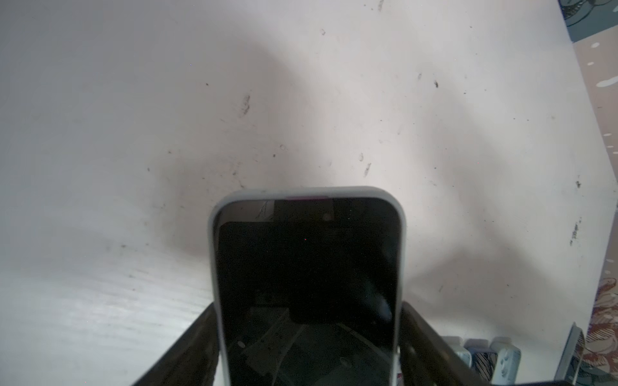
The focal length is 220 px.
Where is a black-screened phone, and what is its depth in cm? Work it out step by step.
Pixel: (307, 273)
Edges: (212, 286), (403, 286)
Size in the image = 403 − 212 = 191 px
Physical size ≈ 7.3 cm
Depth = focal length × physical size / size in the image = 220 × 7.3 / 191 = 8.4 cm
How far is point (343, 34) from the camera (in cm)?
15.1
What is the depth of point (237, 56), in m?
0.120
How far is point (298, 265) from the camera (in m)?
0.080
